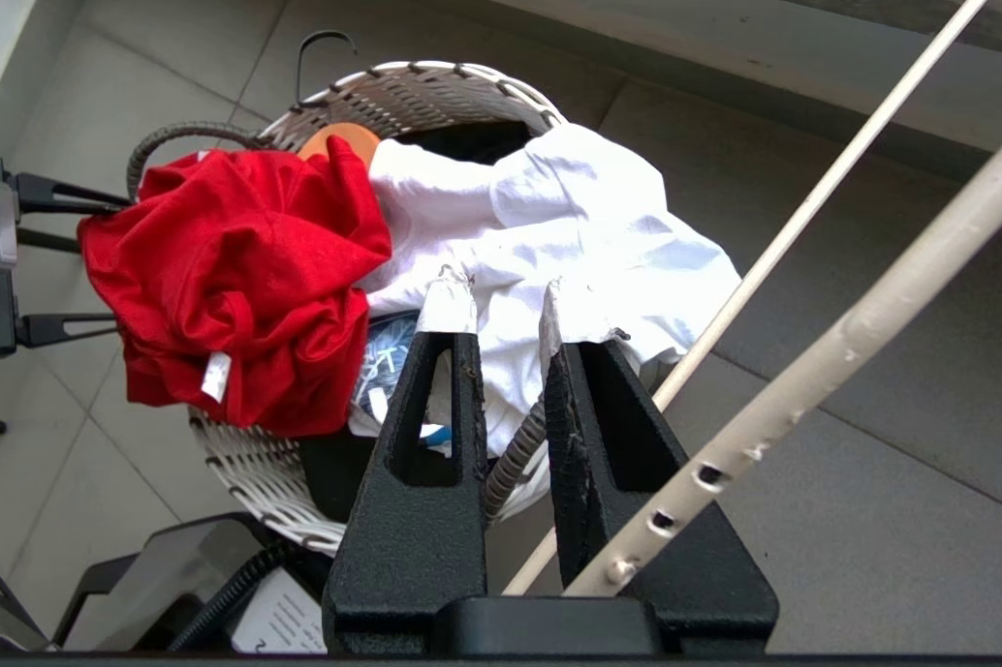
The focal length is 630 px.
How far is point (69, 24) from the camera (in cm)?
129.9
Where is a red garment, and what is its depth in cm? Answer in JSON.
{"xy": [226, 266], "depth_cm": 37.7}
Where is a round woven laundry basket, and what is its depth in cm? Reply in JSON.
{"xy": [407, 97], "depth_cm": 47.0}
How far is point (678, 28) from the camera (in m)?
0.58
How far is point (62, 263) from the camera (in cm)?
119.2
